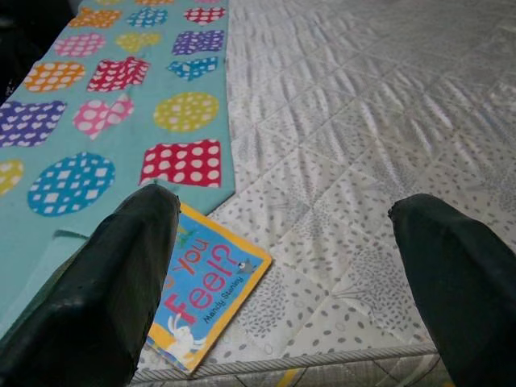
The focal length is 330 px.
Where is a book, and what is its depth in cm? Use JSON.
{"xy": [215, 268], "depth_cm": 40.5}
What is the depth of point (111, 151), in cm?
56.5
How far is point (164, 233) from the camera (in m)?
0.09
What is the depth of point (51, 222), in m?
0.47
